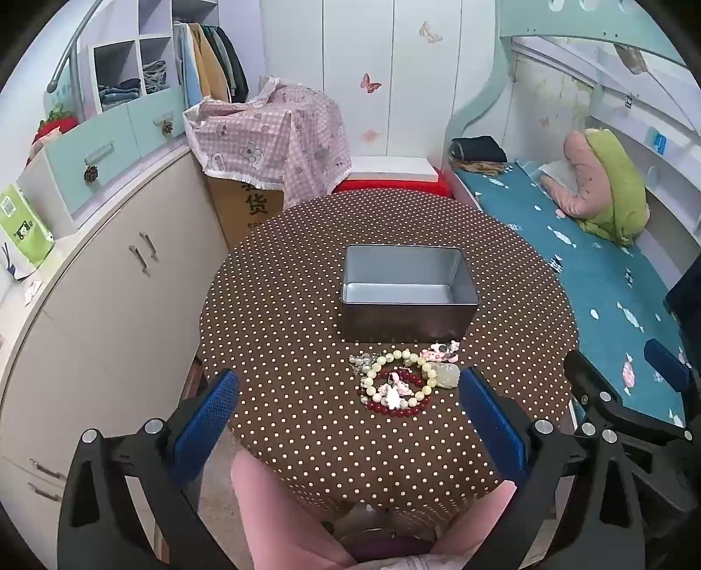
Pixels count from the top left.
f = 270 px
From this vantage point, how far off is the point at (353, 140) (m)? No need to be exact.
Depth: 1.55 m.

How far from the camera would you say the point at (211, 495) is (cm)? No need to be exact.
About 71 cm from the camera.

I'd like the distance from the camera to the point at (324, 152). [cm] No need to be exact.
Looks like 116 cm.

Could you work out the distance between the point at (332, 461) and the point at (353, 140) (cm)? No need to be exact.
approx 175 cm

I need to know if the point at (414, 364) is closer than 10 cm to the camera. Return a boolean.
False

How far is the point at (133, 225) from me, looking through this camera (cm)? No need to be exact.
About 62 cm.

